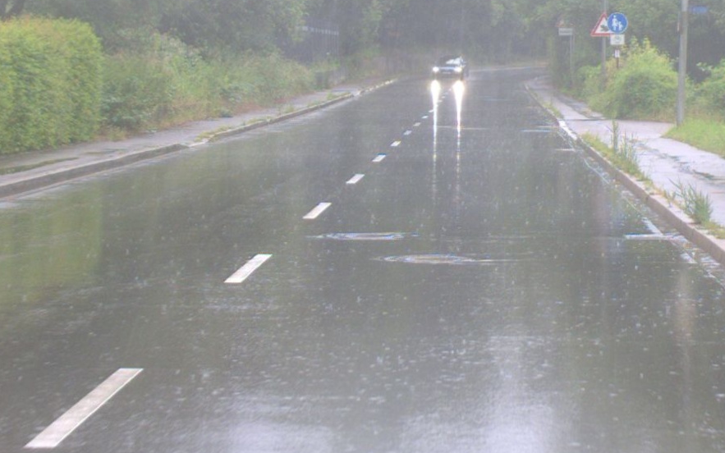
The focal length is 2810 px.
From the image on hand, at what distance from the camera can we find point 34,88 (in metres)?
42.7

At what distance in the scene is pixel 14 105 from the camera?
4135 centimetres

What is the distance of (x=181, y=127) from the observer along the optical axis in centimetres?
5854

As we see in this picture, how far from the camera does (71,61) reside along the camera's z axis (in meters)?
46.5

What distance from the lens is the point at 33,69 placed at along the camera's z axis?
139ft

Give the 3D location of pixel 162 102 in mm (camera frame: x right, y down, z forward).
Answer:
(-4149, -2568, 58652)

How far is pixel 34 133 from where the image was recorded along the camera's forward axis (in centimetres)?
4401

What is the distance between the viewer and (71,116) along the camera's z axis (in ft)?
154

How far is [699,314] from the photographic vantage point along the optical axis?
5915 centimetres

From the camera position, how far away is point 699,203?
98.6 ft
